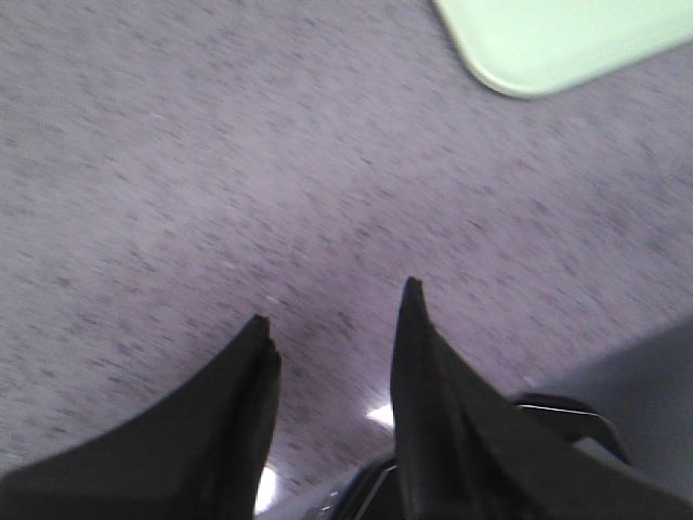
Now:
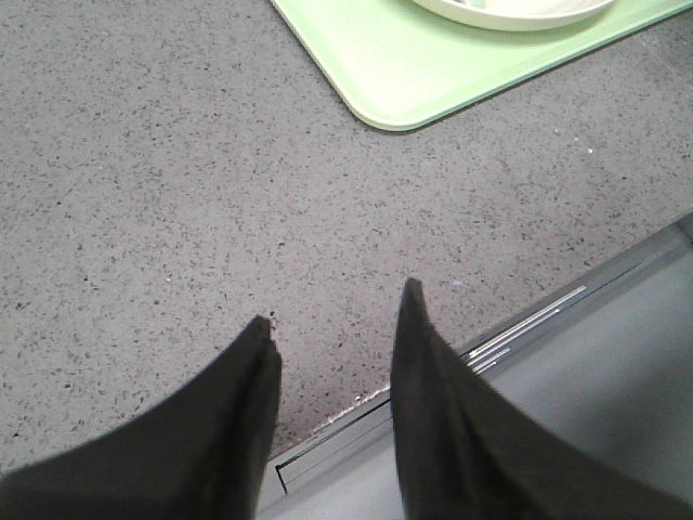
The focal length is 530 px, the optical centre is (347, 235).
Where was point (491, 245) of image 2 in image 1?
[614, 256]
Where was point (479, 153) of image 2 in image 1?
[619, 133]
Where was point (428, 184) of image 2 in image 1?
[549, 170]
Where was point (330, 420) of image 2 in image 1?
hidden
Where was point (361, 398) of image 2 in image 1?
hidden
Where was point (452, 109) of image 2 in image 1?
[593, 71]
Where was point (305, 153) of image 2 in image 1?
[404, 115]
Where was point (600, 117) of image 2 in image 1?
out of view
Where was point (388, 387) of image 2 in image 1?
hidden
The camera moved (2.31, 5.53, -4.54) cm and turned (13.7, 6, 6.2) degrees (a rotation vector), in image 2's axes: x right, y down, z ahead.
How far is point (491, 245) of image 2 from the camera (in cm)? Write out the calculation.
In image 1: (614, 256)
Lens distortion: small
Without the rotation = (614, 256) rotated by (-13.7, -6, -6.2) degrees = (562, 356)
Disparity in y = 356 - 245 = 111 px
Pixels from centre = 356 - 235 = 121 px
Depth = (focal length · move down - pixels from centre · move ahead) / disparity = (530 · 5.53 - 121 · (-4.54)) / 111 = (2930.9 - (-549.34)) / 111 = 3480.24 / 111 = 31.4 cm
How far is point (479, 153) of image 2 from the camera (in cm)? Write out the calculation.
In image 1: (619, 133)
Lens distortion: small
Without the rotation = (619, 133) rotated by (-13.7, -6, -6.2) degrees = (542, 239)
Disparity in y = 239 - 153 = 86 px
Pixels from centre = 239 - 235 = 4 px
Depth = (focal length · move down - pixels from centre · move ahead) / disparity = (530 · 5.53 - 4 · (-4.54)) / 86 = (2930.9 - (-18.16)) / 86 = 2949.06 / 86 = 34.3 cm
